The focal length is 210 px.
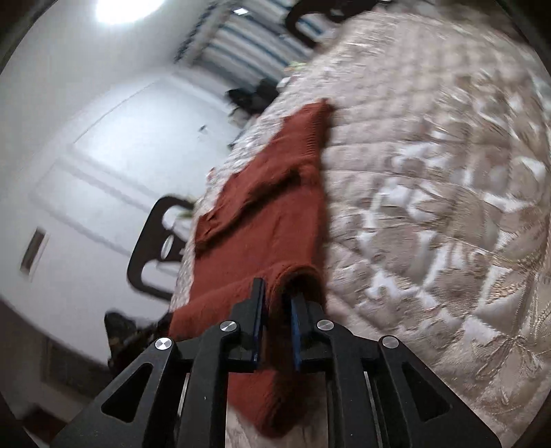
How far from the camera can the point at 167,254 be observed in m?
0.693

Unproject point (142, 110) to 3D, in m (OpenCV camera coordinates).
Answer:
(-1.689, -1.544, 2.003)

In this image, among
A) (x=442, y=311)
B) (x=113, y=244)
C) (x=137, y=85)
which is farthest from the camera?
(x=137, y=85)

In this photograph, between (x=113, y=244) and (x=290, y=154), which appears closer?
(x=290, y=154)

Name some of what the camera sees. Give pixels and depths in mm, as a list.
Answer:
- sweater (272, 207): 231 mm
- chair (155, 248): 664 mm

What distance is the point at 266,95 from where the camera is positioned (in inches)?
129.11

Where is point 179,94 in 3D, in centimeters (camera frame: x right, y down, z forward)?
(-148.3, -214.5, 259.1)

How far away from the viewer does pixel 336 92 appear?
0.811 feet

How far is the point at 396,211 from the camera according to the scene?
11.3cm

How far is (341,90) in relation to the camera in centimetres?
23.7

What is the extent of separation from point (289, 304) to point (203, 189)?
222.0 cm

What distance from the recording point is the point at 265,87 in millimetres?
3210

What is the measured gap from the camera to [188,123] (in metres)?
2.441

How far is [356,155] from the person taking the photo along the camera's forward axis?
164mm

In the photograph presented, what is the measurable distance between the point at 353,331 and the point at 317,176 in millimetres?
128

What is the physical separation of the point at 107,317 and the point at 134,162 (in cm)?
187.7

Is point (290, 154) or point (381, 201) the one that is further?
point (290, 154)

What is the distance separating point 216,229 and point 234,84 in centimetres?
436.4
